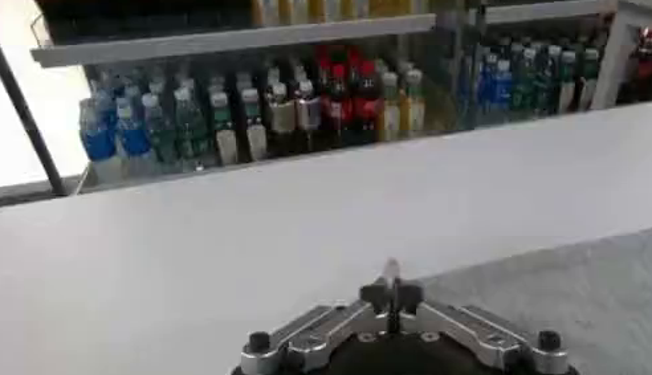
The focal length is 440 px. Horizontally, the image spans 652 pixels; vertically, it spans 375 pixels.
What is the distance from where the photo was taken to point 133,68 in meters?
1.038

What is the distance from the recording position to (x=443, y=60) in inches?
43.99

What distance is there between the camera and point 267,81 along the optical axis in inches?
42.97

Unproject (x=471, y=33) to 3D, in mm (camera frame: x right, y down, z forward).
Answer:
(351, -371, 1027)

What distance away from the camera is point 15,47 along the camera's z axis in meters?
1.537

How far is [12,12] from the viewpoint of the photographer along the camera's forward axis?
57.98 inches

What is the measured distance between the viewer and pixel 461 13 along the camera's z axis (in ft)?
3.330

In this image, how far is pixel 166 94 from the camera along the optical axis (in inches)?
41.80

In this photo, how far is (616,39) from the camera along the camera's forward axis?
1004mm

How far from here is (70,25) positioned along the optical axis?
934 mm

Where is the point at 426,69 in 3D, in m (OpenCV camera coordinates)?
(0.275, -0.322, 1.175)

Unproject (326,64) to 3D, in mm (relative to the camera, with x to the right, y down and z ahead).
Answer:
(5, -310, 1106)
